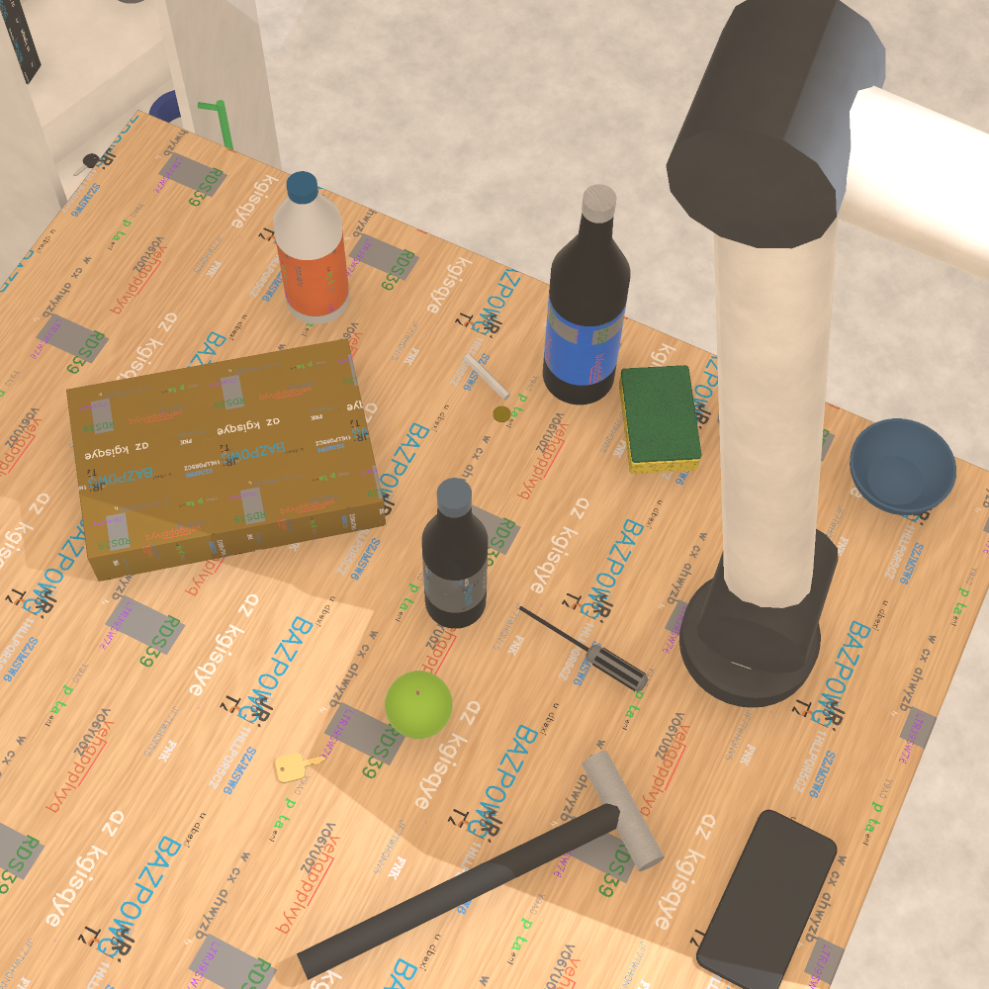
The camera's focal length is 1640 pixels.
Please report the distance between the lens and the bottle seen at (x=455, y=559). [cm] Approximately 146 centimetres.
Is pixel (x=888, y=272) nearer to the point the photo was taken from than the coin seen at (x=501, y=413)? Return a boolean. False
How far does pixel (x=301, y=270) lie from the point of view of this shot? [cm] Approximately 166 centimetres.
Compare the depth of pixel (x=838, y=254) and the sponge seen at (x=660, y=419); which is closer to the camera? The sponge seen at (x=660, y=419).
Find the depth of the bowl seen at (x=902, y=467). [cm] Approximately 167 centimetres.
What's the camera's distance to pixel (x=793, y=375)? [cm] Approximately 111 centimetres.
